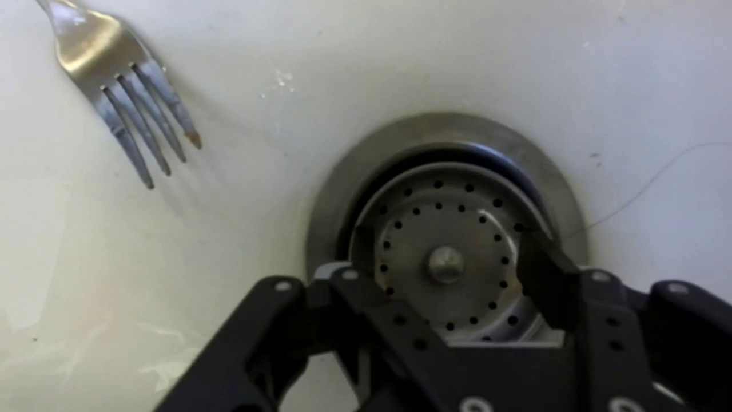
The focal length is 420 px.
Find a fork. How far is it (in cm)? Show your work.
Position in the image: (112, 69)
Edge pixels: (88, 98), (150, 55)
Apparent span = √((150 − 88)² + (98 − 55)²) = 75 px
Physical span ≈ 2.7 cm
Depth = focal length × physical span ÷ apparent span = 420 × 2.7 ÷ 75 = 15.1 cm
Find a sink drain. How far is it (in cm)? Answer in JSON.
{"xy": [446, 183], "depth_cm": 16.6}
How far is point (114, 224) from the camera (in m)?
0.148
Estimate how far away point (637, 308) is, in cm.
11.5
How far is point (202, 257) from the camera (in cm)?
15.0
